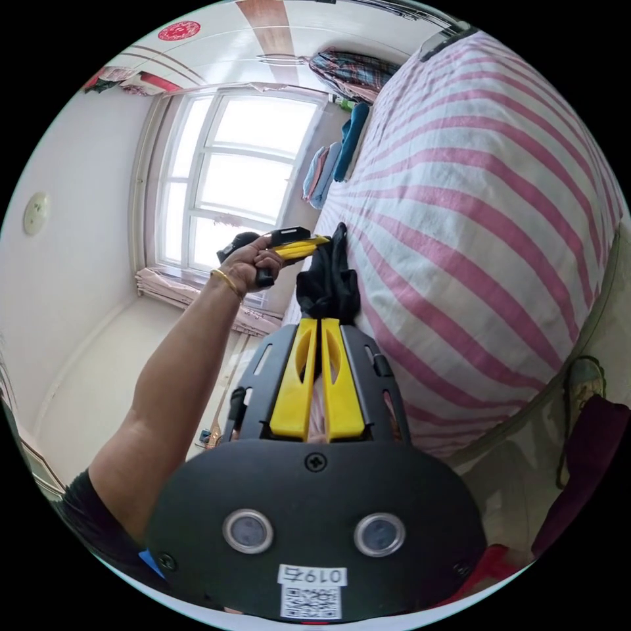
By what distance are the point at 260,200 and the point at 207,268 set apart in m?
1.78

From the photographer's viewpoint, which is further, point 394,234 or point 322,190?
point 322,190

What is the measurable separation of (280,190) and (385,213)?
3241 mm

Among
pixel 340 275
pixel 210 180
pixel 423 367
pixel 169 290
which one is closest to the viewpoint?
pixel 423 367

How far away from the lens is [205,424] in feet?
6.71

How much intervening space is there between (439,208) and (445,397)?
0.20 metres

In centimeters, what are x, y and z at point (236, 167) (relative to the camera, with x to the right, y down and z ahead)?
(-140.6, -264.6, 232.1)

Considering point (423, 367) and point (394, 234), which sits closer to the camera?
point (423, 367)

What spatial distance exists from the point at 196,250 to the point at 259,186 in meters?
1.84

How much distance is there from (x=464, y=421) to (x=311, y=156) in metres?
3.09

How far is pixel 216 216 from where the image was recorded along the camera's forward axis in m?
2.77

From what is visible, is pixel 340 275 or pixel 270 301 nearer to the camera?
pixel 340 275

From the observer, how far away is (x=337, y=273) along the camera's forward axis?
33.8 cm

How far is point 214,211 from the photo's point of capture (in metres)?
2.71

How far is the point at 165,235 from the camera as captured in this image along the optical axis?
9.353 feet

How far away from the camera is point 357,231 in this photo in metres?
0.41

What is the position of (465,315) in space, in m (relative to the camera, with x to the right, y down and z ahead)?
(0.127, -0.006, 0.132)

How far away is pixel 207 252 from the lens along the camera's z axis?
322.8cm

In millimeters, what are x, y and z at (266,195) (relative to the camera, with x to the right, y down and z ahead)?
(-914, -2199, 2710)

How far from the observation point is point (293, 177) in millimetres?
2282

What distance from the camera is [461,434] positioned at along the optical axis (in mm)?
236

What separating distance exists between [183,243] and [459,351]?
14.290 ft

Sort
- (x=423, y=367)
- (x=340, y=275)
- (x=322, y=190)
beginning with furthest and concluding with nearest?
(x=322, y=190) → (x=340, y=275) → (x=423, y=367)
